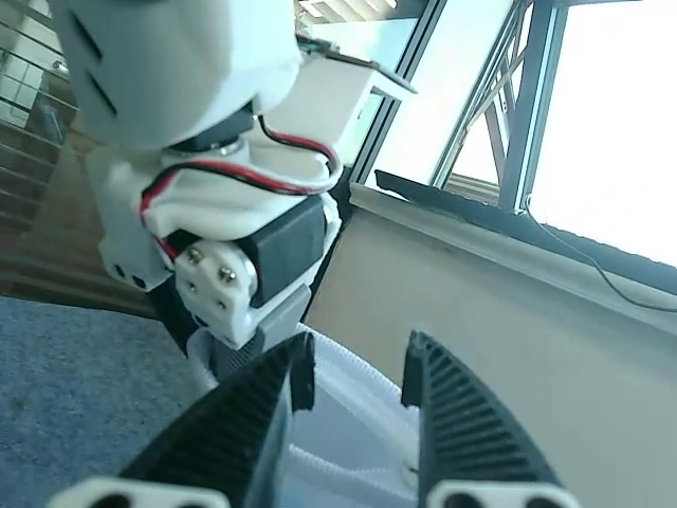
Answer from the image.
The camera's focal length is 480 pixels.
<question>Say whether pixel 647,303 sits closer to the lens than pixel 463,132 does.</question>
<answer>yes</answer>
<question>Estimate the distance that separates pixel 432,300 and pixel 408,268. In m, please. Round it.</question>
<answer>Approximately 0.05 metres.</answer>
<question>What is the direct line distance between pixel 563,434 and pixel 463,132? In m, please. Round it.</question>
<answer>Close to 0.43 metres.</answer>
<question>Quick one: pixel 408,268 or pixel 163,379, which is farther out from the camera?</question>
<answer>Pixel 408,268 is the farther one.</answer>
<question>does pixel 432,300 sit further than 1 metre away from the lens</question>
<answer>no</answer>
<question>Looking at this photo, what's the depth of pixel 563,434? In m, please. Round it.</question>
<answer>Maybe 0.45 metres.</answer>
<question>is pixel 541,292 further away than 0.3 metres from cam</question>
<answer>yes</answer>
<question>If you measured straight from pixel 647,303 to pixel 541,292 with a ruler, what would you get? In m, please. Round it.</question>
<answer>~0.10 metres</answer>
